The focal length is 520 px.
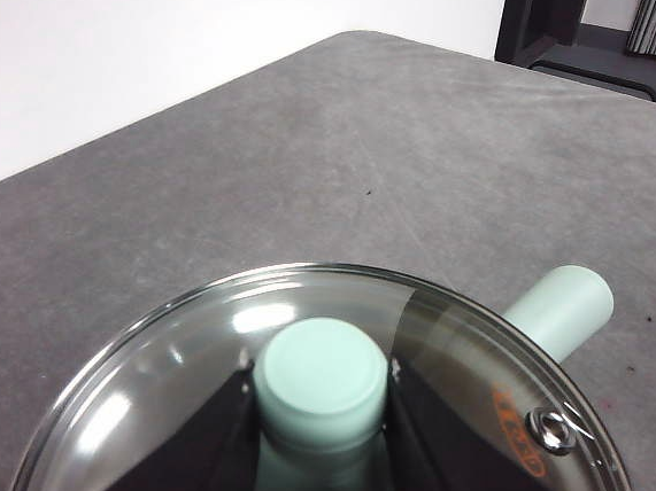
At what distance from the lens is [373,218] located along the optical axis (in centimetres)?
46.2

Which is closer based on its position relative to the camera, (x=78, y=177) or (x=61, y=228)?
(x=61, y=228)

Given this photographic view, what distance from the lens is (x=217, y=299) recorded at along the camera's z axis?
0.590 ft

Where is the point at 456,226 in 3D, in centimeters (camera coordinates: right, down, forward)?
(11.2, -1.6, 45.4)

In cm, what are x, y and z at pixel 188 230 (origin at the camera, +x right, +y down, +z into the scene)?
(-11.9, -1.3, 44.7)

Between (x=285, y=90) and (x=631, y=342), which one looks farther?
(x=285, y=90)

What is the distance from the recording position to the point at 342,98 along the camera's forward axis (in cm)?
64.7

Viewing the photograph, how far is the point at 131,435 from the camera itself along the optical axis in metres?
0.156

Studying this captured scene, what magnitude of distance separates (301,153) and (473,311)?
15.61 inches

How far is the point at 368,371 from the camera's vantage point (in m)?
0.109

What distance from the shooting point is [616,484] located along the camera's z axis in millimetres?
138

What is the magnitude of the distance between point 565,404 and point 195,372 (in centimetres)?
11.4

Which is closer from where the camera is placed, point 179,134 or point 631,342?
point 631,342

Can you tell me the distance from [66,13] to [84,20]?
0.063 feet

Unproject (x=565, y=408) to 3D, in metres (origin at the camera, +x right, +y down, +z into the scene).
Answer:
(0.070, 0.048, 0.154)

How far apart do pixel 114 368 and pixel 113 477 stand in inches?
1.22

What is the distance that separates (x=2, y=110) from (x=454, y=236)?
0.422 m

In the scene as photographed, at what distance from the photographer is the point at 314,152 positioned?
0.549m

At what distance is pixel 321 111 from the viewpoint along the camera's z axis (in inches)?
24.39

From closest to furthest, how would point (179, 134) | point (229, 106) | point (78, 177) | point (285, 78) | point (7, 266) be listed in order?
point (7, 266), point (78, 177), point (179, 134), point (229, 106), point (285, 78)

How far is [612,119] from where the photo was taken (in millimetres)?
604

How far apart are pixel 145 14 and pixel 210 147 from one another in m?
0.155

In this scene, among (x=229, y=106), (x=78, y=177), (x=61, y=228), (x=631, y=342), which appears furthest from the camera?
(x=229, y=106)
